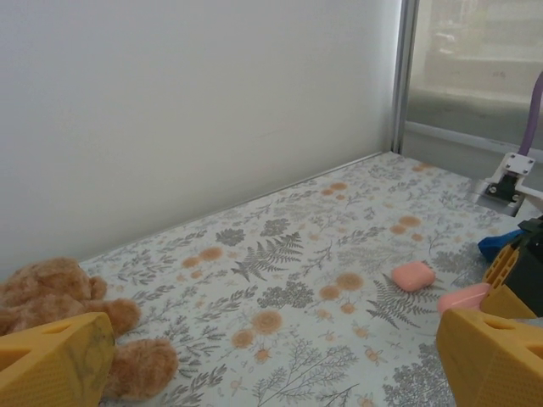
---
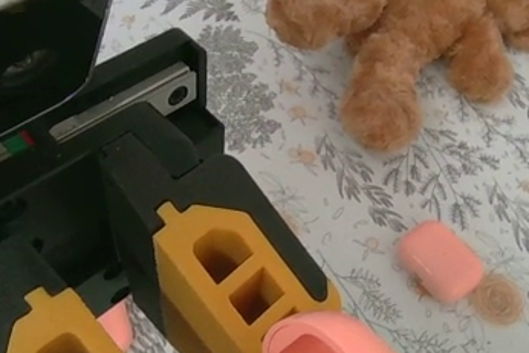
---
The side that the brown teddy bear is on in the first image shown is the left.
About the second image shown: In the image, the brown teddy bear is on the right.
